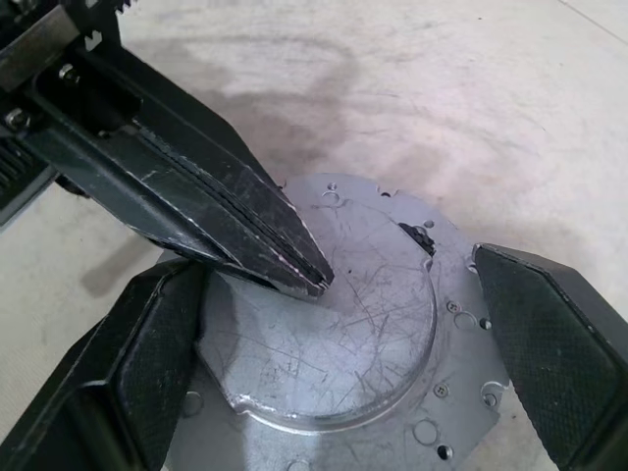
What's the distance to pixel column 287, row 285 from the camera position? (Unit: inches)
3.2 inches or so.
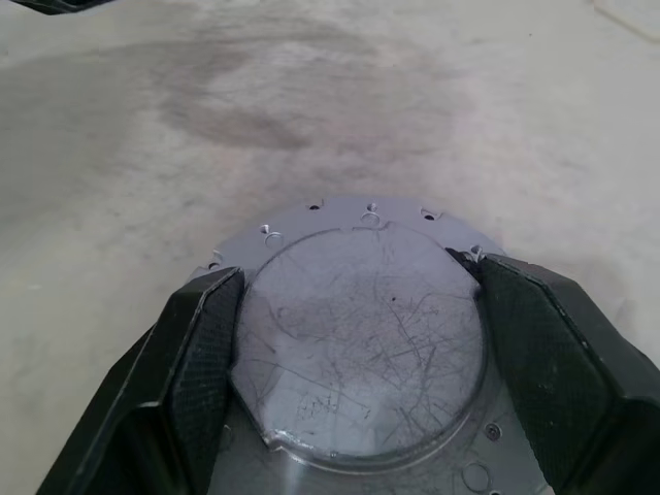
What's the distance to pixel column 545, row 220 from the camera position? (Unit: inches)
5.9 inches or so.
